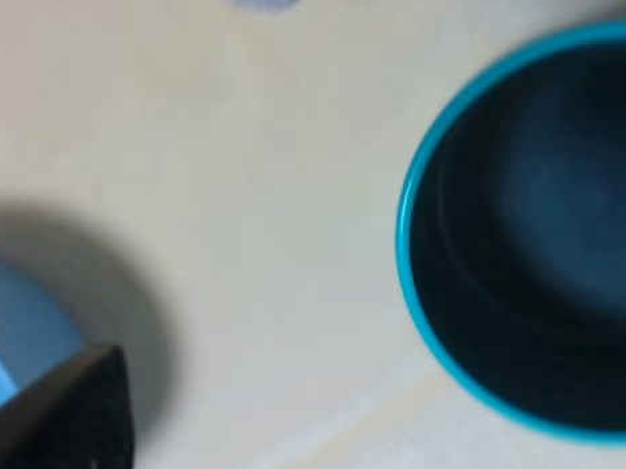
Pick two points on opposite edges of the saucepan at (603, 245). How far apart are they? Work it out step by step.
True span ~ 11.2 cm
Edges: (603, 22), (603, 442)
Span in the image = 442 - 22 = 420 px
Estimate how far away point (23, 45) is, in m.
0.279
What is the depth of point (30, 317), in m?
0.284
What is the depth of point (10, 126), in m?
0.285
